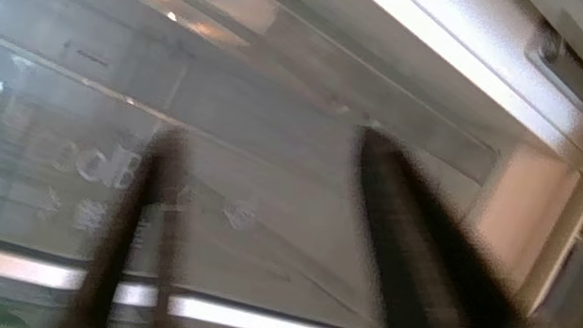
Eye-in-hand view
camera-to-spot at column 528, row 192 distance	337 millimeters
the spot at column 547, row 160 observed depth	335 millimeters
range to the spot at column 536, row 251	334 millimeters
